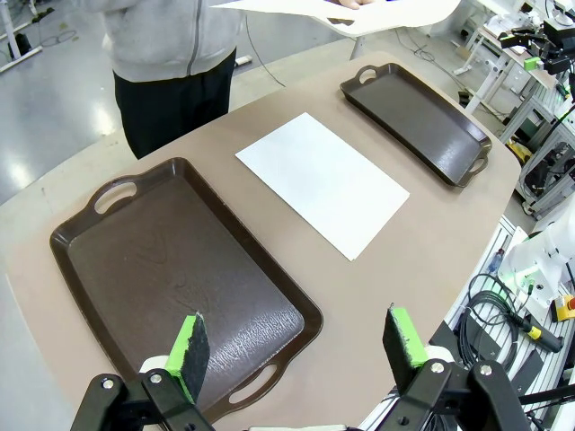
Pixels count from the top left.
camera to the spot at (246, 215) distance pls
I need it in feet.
1.8 feet
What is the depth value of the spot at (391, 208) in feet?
2.0 feet
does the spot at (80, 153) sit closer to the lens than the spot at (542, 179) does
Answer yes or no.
yes
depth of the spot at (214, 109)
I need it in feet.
2.9 feet
